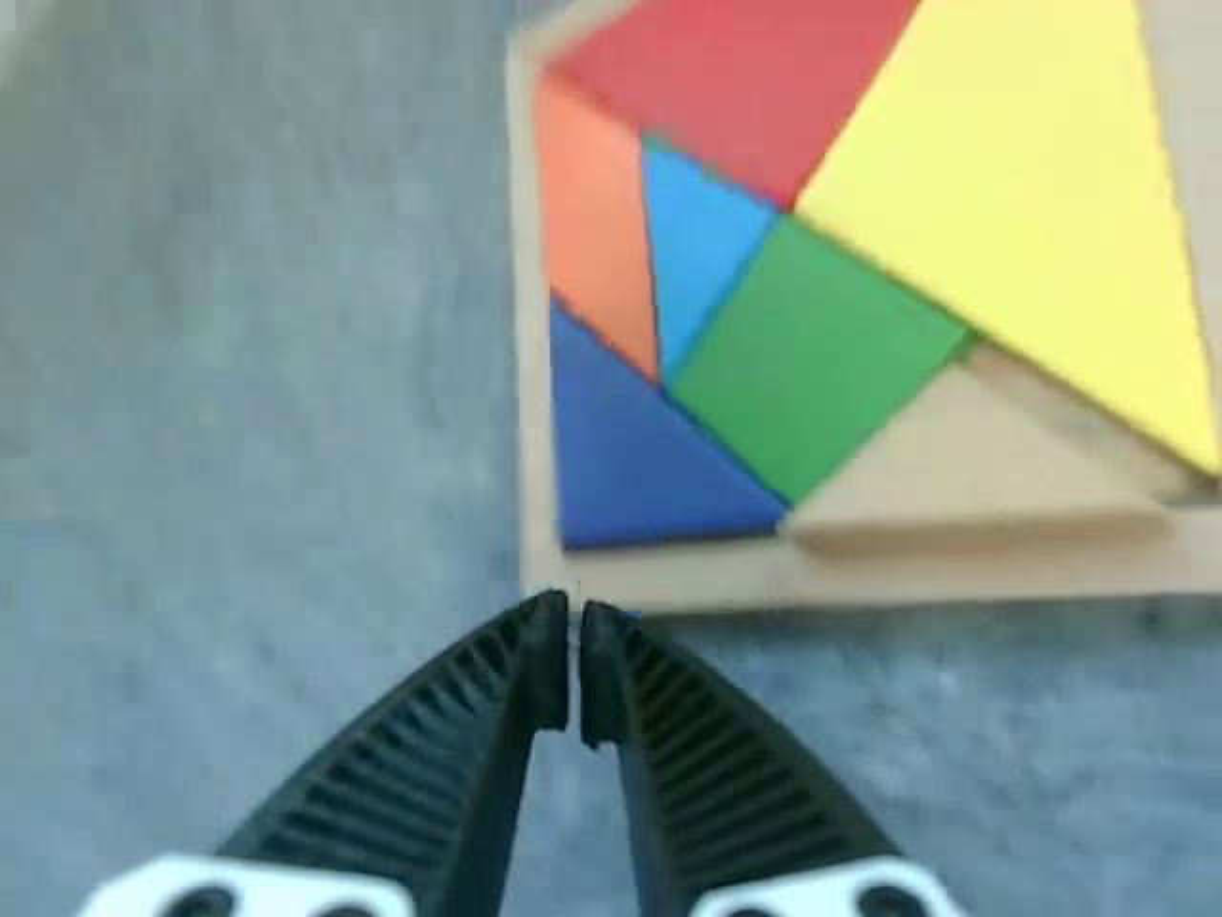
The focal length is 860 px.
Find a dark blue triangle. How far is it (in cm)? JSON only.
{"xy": [642, 476], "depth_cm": 14.7}
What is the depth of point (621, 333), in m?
0.152
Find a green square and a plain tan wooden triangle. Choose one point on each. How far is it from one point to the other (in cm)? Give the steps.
Green square: at (821, 344), depth ≈ 12.8 cm
Plain tan wooden triangle: at (961, 459), depth ≈ 11.6 cm
Offset across the image ≈ 2.3 cm
Depth offset = 12.8 - 11.6 = 1.2 cm
Total distance = √(offset across the image² + depth offset²) = √(2.3² + 1.2²) = 2.6 cm
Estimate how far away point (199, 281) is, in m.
0.269
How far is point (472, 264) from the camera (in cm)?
19.2
